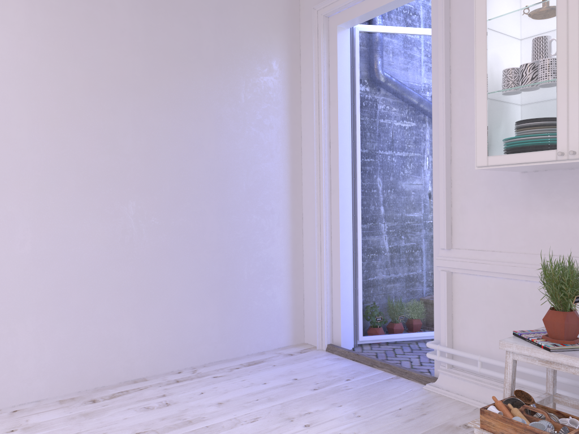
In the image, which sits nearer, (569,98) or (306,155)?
(569,98)

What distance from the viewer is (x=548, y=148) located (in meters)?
2.00

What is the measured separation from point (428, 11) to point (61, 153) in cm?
338

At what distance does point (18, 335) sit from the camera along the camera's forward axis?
2.77 metres

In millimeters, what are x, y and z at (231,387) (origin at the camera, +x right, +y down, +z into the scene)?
(-346, 1022, 2998)

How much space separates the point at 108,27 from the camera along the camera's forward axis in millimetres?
3045

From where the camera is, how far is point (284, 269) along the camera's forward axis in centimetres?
384

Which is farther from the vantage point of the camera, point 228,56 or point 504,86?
point 228,56

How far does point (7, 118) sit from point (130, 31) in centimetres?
92

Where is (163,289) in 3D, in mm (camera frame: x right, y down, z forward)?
(-820, 474, 3270)

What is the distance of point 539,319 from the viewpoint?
245cm

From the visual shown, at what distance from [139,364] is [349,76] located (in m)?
2.49

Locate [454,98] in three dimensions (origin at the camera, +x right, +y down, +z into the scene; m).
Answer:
(0.92, -0.67, 2.81)

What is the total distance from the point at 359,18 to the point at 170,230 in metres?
1.96

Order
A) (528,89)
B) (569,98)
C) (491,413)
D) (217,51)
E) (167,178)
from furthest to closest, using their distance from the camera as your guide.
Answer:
(217,51) → (167,178) → (528,89) → (569,98) → (491,413)

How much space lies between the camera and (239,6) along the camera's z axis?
359 cm

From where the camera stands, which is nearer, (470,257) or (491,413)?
(491,413)

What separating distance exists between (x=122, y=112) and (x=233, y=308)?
5.00ft

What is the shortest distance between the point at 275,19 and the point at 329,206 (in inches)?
57.8

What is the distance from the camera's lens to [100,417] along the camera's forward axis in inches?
102

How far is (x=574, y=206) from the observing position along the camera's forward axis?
7.57ft

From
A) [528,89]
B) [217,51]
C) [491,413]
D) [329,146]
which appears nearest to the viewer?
[491,413]

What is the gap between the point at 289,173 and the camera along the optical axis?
387cm
